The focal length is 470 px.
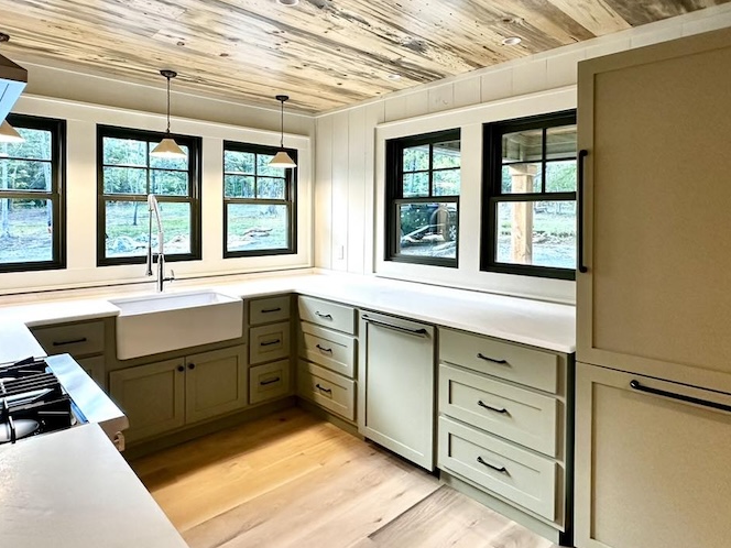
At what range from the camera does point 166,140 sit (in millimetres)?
3021

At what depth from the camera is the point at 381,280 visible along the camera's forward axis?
380 cm

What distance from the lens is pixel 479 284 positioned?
3.12 metres

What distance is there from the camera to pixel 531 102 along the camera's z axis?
2.69m

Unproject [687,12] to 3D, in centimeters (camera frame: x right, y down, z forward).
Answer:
(152, -123, 203)

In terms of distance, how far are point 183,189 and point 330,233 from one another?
129 cm

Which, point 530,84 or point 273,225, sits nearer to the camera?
point 530,84

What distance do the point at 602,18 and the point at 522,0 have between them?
1.63 feet

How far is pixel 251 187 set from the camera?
405 cm

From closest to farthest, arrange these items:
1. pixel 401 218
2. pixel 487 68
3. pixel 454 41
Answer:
pixel 454 41 < pixel 487 68 < pixel 401 218

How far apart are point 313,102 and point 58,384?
2.94 m

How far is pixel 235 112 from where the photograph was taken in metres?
3.80

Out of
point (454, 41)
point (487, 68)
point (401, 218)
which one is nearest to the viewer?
point (454, 41)

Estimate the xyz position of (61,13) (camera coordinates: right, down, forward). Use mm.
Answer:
(-1421, -1228, 2114)

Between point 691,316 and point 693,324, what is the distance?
0.03 meters

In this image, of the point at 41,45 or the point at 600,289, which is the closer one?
the point at 600,289

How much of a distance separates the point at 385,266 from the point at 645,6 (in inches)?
94.7

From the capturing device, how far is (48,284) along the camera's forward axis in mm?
3121

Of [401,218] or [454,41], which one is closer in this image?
[454,41]

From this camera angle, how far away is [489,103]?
9.49 feet

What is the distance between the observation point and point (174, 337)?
2.93 m

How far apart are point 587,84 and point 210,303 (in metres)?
2.61

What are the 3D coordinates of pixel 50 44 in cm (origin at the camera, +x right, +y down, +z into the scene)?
(-177, -130, 256)
